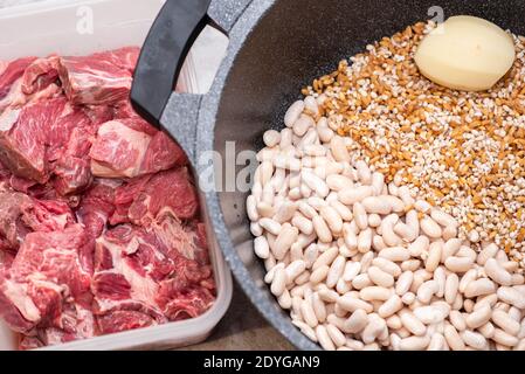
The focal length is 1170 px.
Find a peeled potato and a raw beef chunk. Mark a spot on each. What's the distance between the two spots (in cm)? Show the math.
Peeled potato: at (465, 54), depth ~ 71.6 cm
Raw beef chunk: at (150, 276), depth ~ 74.3 cm
Offset in the image plane ~ 23.9 cm
Depth offset = 74.3 - 71.6 = 2.7 cm
Total distance = sqrt(offset in the image plane**2 + depth offset**2) = sqrt(23.9**2 + 2.7**2) = 24.1 cm
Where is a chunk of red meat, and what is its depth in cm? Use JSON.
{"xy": [133, 150], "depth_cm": 74.2}
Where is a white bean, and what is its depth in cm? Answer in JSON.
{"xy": [284, 241], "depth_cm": 70.4}
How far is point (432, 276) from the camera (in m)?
0.703
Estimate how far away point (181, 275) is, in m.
0.744
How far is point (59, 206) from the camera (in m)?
0.753
